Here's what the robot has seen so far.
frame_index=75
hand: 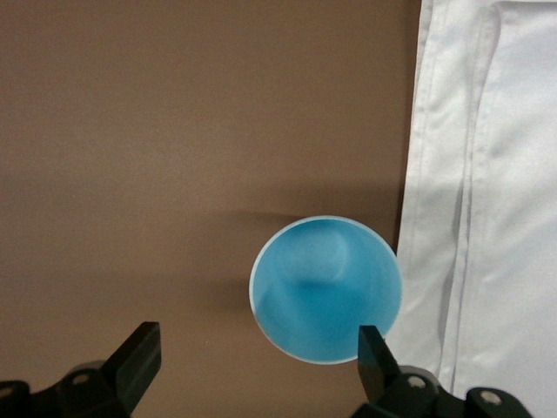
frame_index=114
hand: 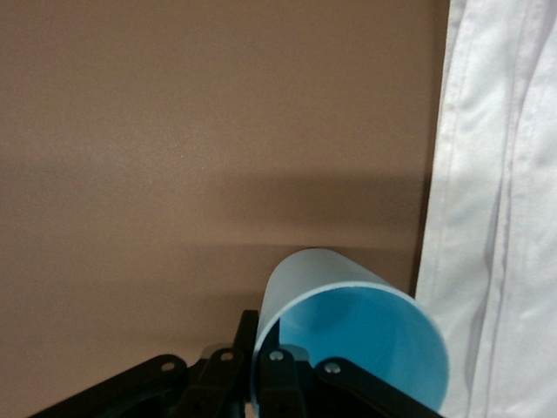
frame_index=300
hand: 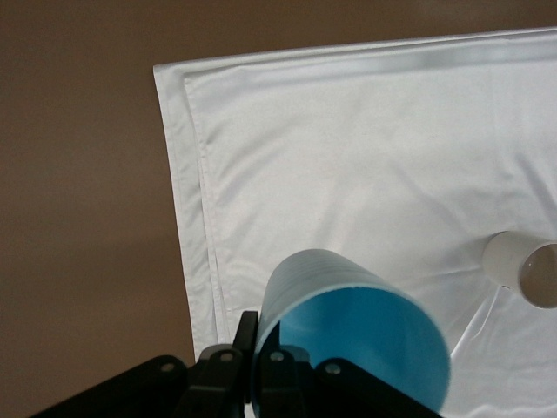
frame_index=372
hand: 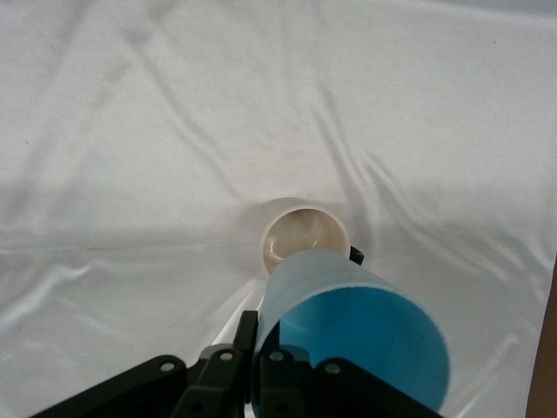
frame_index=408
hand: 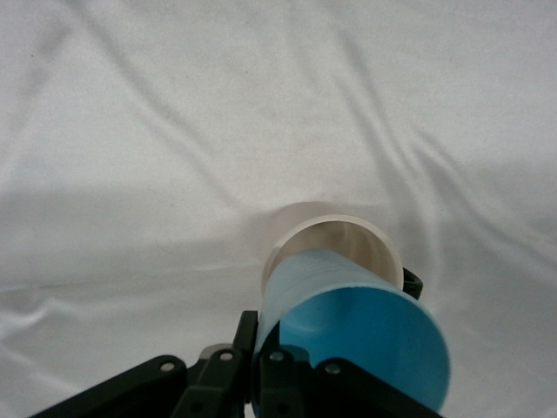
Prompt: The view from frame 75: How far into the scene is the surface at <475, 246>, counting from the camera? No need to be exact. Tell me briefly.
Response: It's about 24 cm away.

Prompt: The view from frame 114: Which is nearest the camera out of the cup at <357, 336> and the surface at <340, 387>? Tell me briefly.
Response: That's the surface at <340, 387>.

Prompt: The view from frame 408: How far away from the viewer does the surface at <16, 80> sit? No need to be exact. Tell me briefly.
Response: 26 cm.

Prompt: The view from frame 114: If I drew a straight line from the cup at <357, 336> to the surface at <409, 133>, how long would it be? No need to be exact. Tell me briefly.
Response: About 12 cm apart.

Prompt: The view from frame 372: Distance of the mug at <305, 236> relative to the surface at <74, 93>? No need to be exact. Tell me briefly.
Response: Approximately 30 cm.

